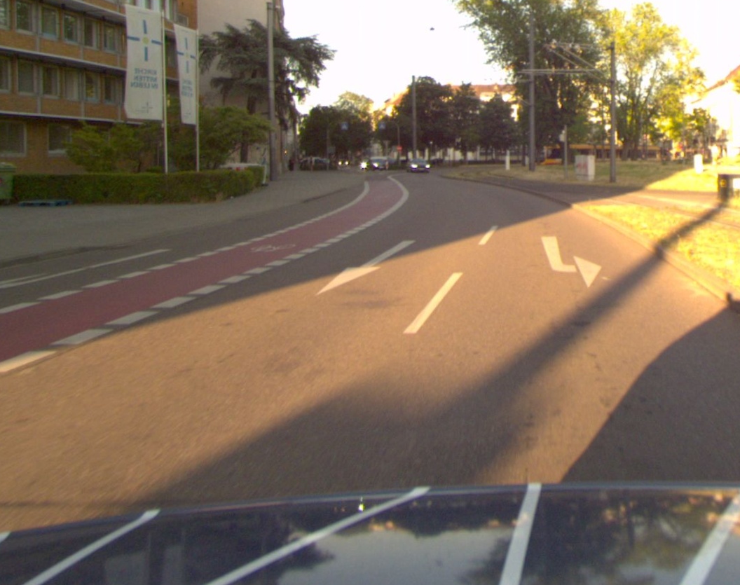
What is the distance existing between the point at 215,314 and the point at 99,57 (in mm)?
37670

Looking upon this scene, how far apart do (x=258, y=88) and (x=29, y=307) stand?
117 ft

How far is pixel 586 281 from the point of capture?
8.12 m

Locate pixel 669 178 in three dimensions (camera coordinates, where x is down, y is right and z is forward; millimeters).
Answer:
(-5677, 15636, 30489)

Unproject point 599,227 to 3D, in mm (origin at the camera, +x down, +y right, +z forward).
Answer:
(-1361, 5157, 13634)

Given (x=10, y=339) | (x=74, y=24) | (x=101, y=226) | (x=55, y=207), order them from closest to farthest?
(x=10, y=339) → (x=101, y=226) → (x=55, y=207) → (x=74, y=24)

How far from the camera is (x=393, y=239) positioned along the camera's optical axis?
46.0 ft

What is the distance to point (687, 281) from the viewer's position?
24.0ft

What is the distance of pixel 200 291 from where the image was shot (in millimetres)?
9741

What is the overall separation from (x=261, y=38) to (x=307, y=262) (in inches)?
1564

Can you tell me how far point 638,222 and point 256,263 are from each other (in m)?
7.90

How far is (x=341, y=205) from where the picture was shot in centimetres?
2453

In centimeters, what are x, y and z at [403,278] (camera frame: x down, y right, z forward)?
(-22, 56, 957)

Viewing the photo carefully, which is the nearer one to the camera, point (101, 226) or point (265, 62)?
point (101, 226)

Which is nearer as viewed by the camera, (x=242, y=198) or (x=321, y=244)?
(x=321, y=244)

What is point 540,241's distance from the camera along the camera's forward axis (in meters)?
12.2

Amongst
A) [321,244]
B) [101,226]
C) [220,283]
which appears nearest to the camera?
[220,283]

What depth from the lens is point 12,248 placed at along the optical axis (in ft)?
49.8

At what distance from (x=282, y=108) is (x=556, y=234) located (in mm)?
40776

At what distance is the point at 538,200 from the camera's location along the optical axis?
22115mm

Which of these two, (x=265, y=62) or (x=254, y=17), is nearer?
(x=265, y=62)

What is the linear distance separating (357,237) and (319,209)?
29.4 ft

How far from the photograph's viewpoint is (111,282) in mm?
11158
